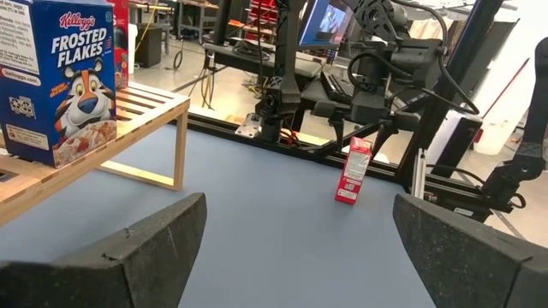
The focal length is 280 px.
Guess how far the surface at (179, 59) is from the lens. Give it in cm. 487.3 centimeters
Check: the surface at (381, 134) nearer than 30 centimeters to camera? No
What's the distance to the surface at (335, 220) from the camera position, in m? 0.522 meters
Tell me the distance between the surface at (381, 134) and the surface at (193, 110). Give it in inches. 21.1 inches
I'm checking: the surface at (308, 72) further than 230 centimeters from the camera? No
